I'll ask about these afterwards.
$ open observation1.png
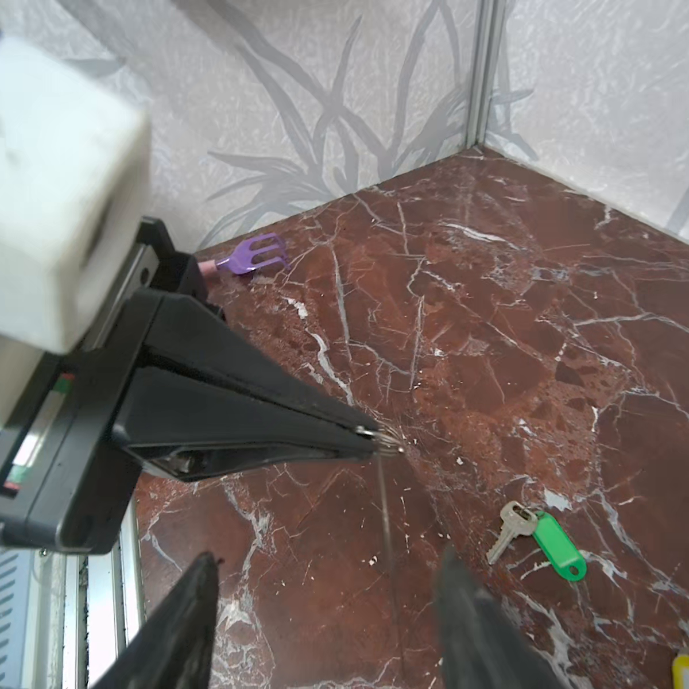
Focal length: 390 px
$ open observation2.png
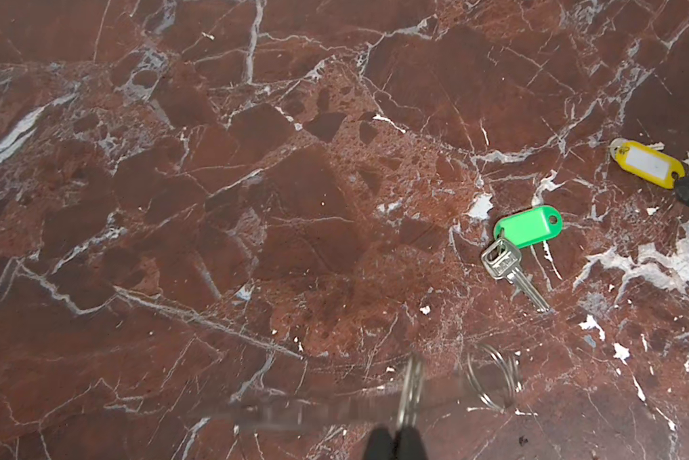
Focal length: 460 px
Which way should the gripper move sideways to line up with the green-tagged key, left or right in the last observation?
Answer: Right.
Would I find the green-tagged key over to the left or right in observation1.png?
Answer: Right.
